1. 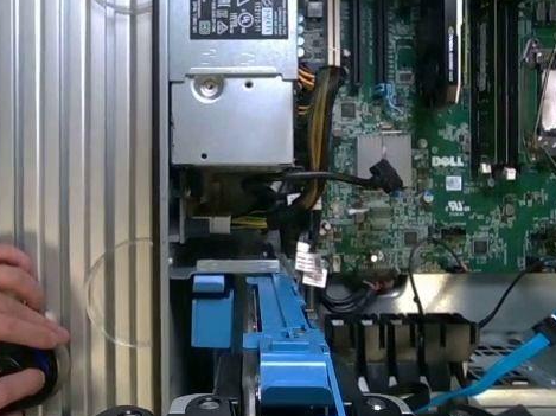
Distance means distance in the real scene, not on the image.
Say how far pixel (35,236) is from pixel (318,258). I get 0.255 m.
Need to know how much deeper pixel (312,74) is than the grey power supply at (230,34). Pixel (312,74) is farther by 0.122 m.
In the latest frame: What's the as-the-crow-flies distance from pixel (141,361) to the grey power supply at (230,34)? Estimated: 0.303 m.
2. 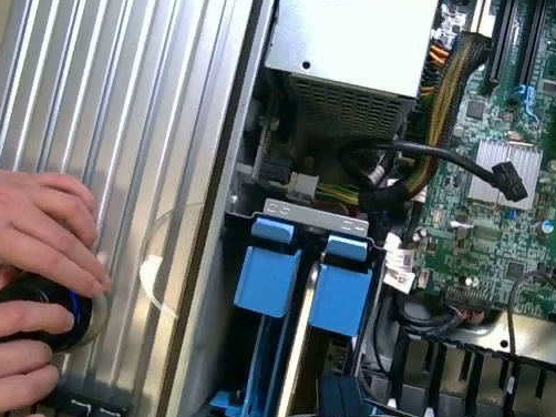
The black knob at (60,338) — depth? Roughly 0.321 m.
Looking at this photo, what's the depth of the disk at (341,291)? 0.179 m, roughly.
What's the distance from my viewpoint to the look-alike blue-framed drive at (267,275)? I'd say 0.183 m.
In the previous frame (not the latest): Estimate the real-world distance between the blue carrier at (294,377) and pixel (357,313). It's about 0.280 m.
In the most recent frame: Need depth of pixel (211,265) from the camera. 0.173 m or so.
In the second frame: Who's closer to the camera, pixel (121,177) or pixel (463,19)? The nearer one is pixel (463,19).
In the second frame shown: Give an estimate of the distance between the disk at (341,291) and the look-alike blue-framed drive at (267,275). I get 0.032 m.
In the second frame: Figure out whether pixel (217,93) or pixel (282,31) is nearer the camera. Pretty sure it's pixel (282,31).
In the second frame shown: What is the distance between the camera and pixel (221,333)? Somewhere near 0.231 m.
